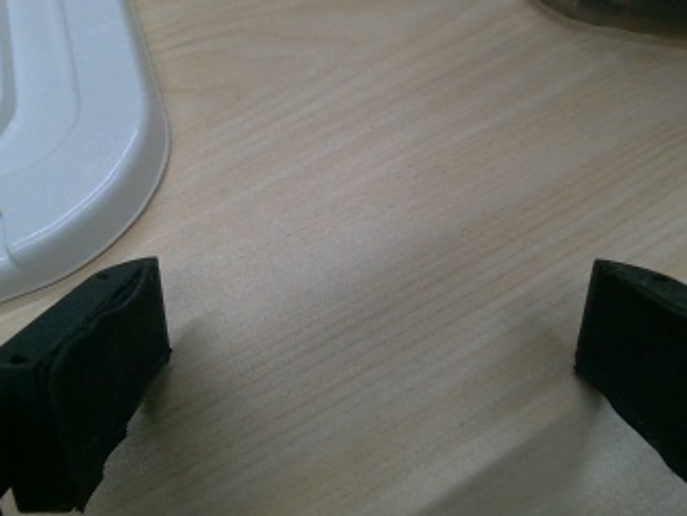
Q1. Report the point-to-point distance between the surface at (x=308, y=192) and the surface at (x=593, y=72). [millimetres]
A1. around 94 mm

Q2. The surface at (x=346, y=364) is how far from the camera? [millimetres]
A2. around 101 mm

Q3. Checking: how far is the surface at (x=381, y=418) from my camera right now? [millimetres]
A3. around 96 mm

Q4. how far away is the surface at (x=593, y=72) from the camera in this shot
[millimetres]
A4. around 140 mm

